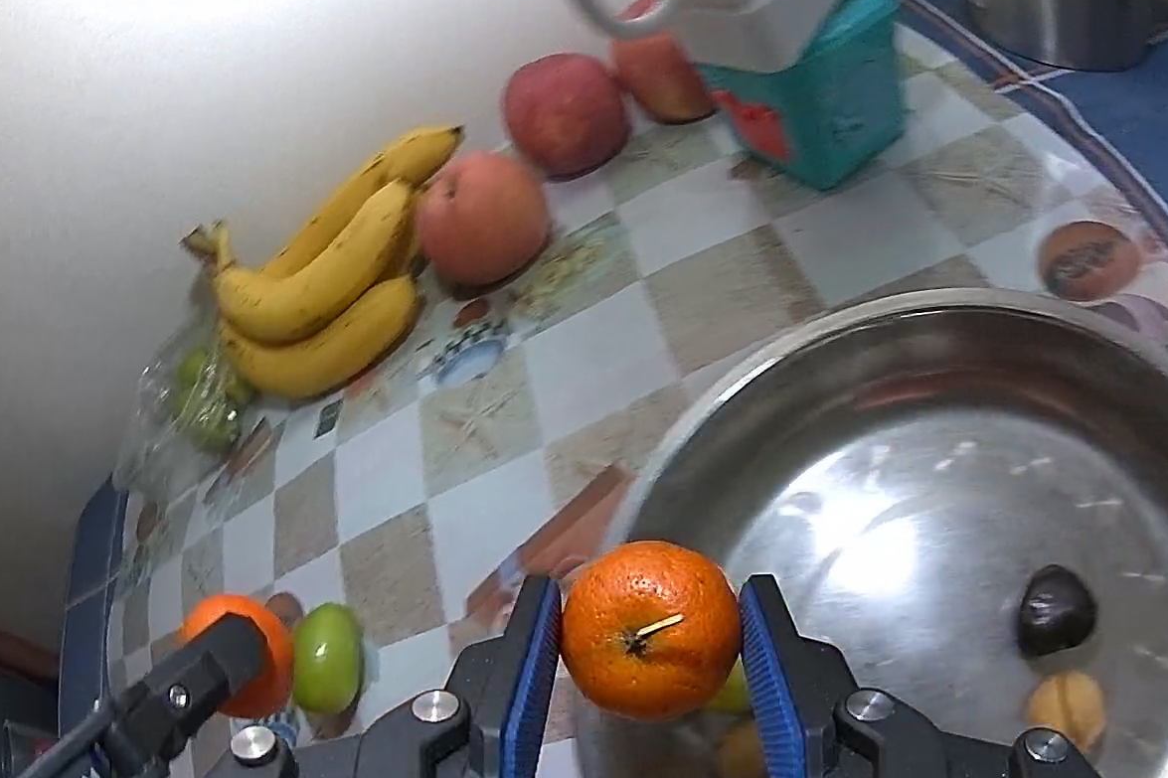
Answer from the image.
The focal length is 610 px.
**Question:** Pick the nearer of the green fruit @ (328, 652) and the orange @ (648, 638).
A) the orange
B) the green fruit
**Answer:** A)

**Question:** Distance of the steel bowl @ (908, 454) relative to the green fruit @ (328, 652)?
A) 258mm
B) 836mm
C) 465mm
**Answer:** A)

**Question:** How much jaw opening does the orange @ (648, 638) require?
A) 20mm
B) 34mm
**Answer:** B)

**Question:** Estimate, in the real 3D scene, the distance from the teal box @ (820, 117) to the orange @ (648, 638).
A) 219mm
B) 149mm
**Answer:** A)

